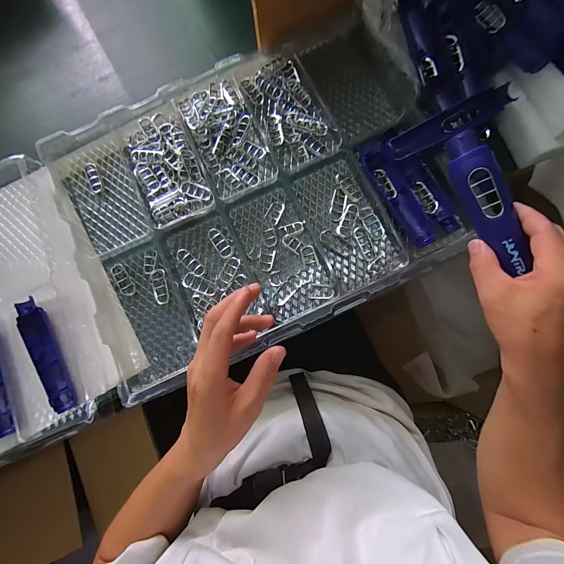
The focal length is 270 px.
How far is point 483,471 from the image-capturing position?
0.346 meters

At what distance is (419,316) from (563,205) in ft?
1.577

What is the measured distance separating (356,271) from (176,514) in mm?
373

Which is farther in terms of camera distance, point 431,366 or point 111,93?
point 431,366

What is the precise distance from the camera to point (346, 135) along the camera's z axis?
0.429 metres

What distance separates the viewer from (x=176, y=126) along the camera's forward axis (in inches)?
17.17

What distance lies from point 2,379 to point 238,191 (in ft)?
1.407

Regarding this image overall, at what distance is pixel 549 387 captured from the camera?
0.243 metres

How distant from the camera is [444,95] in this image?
0.396 meters

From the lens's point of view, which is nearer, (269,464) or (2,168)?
(269,464)

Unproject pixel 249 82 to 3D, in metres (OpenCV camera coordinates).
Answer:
(-0.052, -0.326, 0.444)

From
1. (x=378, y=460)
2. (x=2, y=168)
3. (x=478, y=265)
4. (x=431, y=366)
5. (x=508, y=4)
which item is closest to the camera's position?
(x=478, y=265)

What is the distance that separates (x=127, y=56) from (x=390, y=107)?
46.5 cm

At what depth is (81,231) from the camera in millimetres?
413

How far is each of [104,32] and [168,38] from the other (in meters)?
0.107

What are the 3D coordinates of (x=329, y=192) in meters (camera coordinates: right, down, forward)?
(0.073, -0.138, 0.417)

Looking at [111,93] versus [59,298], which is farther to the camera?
[111,93]

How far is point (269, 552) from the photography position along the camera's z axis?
0.254m

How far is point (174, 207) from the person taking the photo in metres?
0.406

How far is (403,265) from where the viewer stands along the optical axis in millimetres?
380

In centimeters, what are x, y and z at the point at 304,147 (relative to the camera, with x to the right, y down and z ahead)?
(3.6, -20.9, 42.4)

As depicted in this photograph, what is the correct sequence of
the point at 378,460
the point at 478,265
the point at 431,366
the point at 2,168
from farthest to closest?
the point at 431,366 > the point at 2,168 > the point at 378,460 > the point at 478,265

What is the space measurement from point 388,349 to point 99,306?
2.570ft
